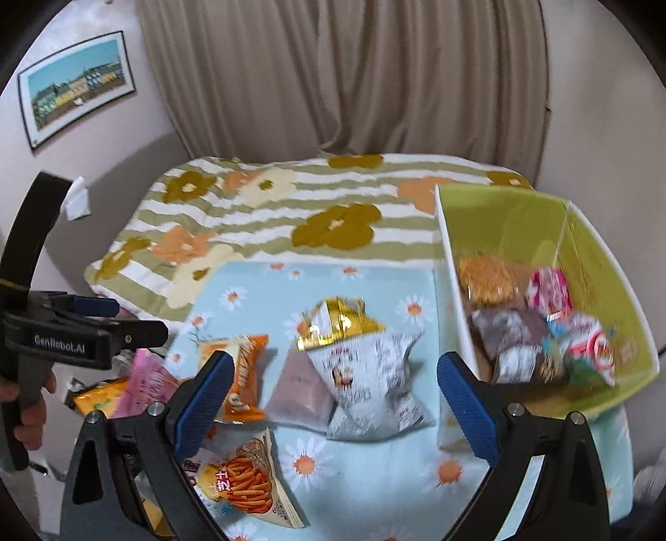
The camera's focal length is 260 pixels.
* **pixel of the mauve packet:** (300, 395)
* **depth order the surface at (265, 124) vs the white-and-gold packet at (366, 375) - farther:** The surface at (265, 124).
